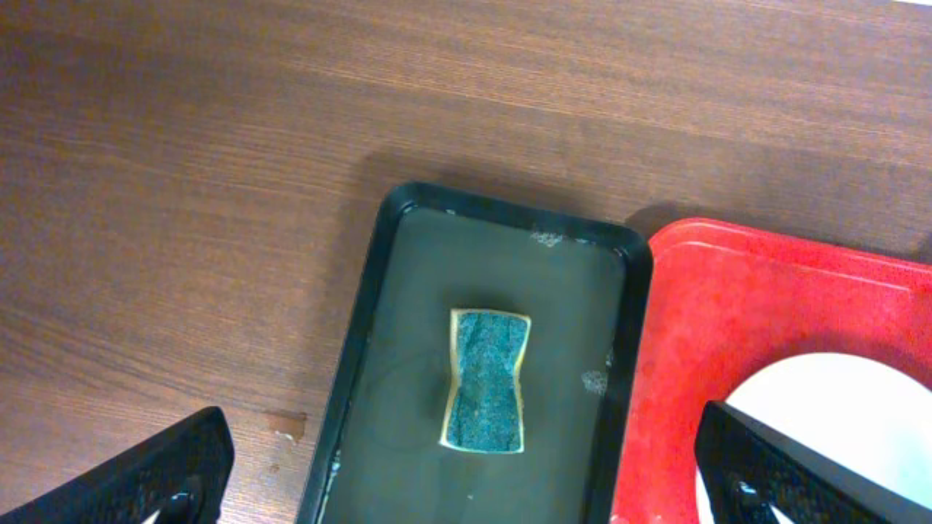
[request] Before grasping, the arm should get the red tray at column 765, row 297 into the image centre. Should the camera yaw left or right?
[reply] Right.
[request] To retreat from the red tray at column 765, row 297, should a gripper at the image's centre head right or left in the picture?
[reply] Left.
